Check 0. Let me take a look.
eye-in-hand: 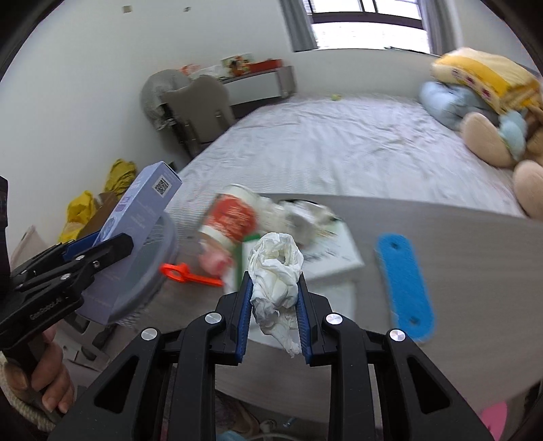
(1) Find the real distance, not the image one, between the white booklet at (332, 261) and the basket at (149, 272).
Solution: 25.5 cm
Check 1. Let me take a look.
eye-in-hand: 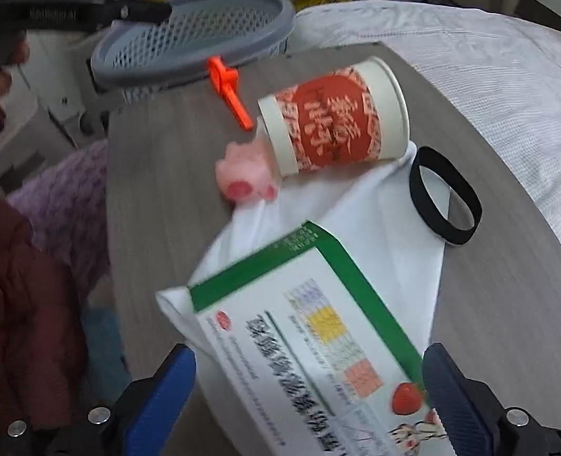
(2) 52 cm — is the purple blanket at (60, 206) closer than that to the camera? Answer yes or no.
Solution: Yes
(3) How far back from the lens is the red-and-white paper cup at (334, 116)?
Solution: 17.8 cm
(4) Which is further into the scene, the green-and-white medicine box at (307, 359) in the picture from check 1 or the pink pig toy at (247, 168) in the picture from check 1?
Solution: The pink pig toy
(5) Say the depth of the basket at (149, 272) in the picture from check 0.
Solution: 26.8 cm
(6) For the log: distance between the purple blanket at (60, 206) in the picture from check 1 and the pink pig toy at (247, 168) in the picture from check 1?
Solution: 33.7 cm
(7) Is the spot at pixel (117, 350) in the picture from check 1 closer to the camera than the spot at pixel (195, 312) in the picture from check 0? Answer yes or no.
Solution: No
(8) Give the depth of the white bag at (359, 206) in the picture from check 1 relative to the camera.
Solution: 20.2 cm
